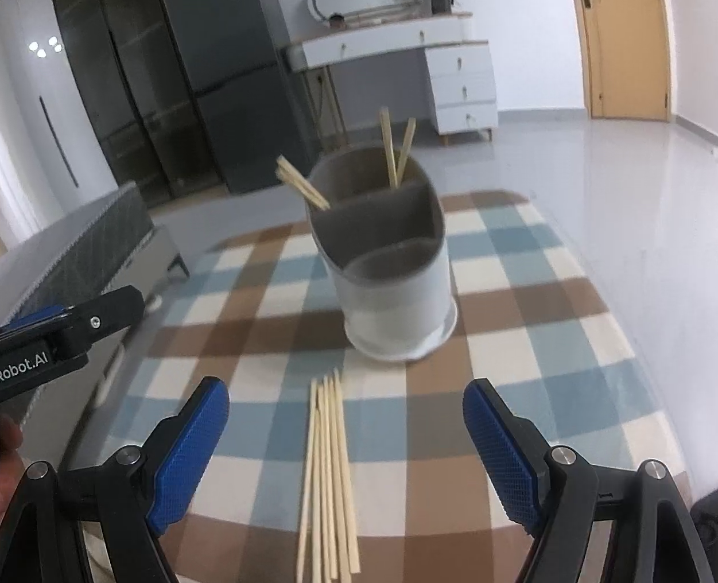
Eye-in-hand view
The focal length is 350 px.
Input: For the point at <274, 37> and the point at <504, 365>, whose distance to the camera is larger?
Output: the point at <274, 37>
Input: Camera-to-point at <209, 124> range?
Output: 1.56 m
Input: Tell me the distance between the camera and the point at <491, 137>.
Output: 1.73 m
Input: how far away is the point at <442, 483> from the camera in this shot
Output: 0.23 m
